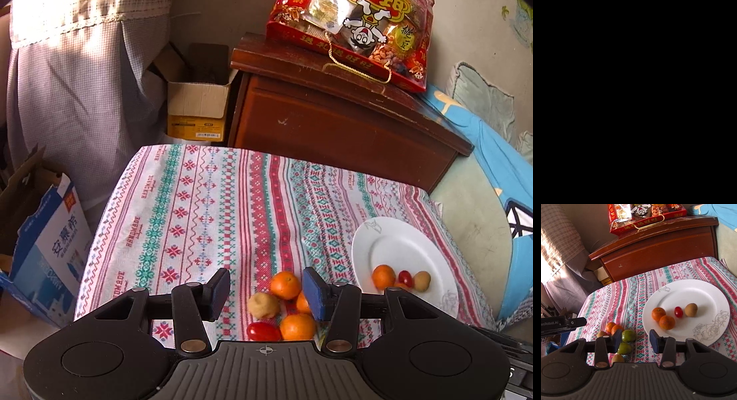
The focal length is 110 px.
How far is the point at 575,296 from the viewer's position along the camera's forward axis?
1.919 ft

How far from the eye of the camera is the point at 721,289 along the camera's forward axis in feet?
0.772

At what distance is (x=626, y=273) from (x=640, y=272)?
5.9 centimetres

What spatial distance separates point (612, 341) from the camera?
0.095 metres

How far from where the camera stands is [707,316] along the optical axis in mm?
203

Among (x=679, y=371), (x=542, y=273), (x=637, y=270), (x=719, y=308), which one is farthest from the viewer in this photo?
(x=542, y=273)

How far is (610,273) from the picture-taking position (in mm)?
441

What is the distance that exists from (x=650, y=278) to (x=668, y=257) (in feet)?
0.333

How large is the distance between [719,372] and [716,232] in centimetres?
44.0

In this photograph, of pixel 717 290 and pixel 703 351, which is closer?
pixel 703 351

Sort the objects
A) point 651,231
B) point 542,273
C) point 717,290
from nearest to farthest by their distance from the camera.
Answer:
point 717,290
point 651,231
point 542,273

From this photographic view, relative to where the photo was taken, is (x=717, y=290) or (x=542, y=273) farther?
(x=542, y=273)

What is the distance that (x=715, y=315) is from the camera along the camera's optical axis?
0.194m

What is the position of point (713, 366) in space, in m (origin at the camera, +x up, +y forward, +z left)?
(-0.037, 0.046, -0.044)

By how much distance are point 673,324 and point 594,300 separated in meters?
0.346

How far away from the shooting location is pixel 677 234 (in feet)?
0.997

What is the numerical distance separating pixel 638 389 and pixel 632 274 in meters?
0.422

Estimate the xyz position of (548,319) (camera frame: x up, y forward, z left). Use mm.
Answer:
(-23, 116, 125)

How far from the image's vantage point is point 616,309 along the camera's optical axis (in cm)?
33.4

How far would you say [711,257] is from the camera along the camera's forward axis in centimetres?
33.1

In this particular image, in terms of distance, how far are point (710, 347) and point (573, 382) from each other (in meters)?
0.209

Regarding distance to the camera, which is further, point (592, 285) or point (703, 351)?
point (592, 285)

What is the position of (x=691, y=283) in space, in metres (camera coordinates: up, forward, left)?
(0.052, 0.280, -0.145)
